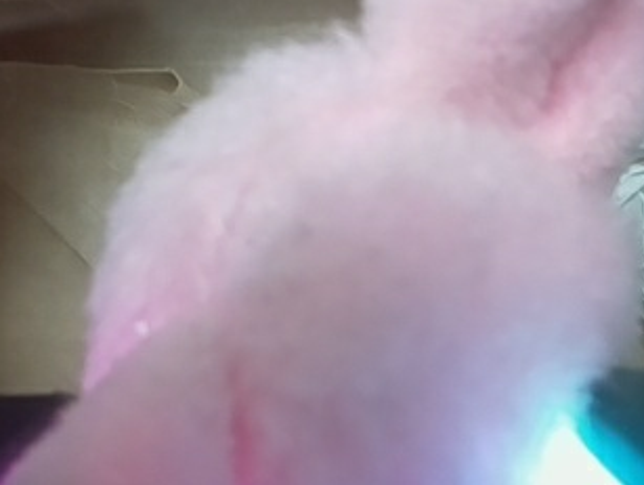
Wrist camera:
In camera coordinates, the spot at pixel x=110, y=70 has a depth of 178 millimeters.
The camera depth at the spot at pixel x=135, y=26 is 186 millimeters.
Along the camera's viewing axis, the spot at pixel x=204, y=80 is 191 millimeters out.
In this image, the depth of the spot at pixel x=47, y=332 is roughly 182 millimeters.
The spot at pixel x=76, y=15 lies at roughly 183 millimeters from the camera.
The distance between the lens and the spot at pixel x=15, y=223 is 182 millimeters.
The distance between the lens and the spot at pixel x=114, y=127 is 183 millimeters.
